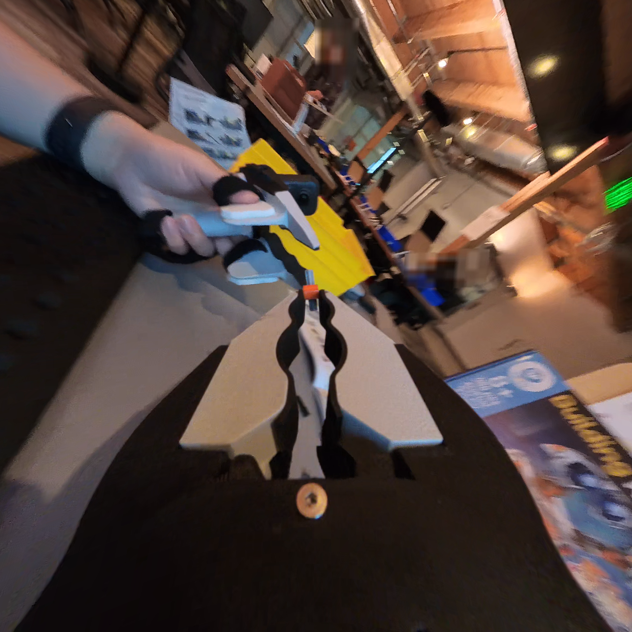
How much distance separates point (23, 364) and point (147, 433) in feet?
0.379

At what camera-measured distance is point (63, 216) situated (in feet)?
0.624

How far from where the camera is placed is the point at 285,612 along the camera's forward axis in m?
0.038

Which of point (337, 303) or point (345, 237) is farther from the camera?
point (345, 237)

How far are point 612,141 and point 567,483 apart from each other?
4.120m

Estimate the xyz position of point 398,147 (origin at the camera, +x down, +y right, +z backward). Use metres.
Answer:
(-2.061, 1.015, -3.252)

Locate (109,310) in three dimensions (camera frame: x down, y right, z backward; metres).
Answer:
(-0.004, -0.153, -0.196)

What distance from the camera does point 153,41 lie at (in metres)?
3.615

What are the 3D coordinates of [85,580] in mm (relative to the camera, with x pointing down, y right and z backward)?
(44, -38, -44)

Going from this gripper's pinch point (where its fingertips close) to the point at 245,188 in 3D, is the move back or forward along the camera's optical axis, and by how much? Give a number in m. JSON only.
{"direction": "forward", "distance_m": 0.059}

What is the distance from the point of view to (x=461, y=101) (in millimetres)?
4743

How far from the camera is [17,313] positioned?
0.137 meters

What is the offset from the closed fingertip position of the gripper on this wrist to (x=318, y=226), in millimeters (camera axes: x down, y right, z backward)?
(-133, 5, -282)

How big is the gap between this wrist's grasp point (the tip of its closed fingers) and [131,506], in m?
0.118

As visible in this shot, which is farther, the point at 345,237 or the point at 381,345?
the point at 345,237

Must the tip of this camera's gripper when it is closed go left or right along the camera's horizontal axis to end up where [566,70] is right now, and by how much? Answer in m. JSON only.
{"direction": "right", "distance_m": 2.169}

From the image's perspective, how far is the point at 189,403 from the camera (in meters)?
0.074

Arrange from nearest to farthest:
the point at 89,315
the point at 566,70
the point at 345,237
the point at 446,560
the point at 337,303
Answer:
the point at 446,560, the point at 337,303, the point at 89,315, the point at 345,237, the point at 566,70

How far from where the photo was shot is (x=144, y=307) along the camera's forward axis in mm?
220

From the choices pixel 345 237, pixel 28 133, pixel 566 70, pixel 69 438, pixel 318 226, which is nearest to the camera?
pixel 69 438

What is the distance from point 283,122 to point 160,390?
1.748 metres

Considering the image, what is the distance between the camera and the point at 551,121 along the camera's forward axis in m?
2.570

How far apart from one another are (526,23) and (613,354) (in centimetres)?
487.9

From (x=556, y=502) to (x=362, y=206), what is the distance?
3.817 meters

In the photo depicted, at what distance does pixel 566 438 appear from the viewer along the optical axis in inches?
12.12

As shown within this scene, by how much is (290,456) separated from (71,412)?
0.160 m

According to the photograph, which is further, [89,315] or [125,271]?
[125,271]
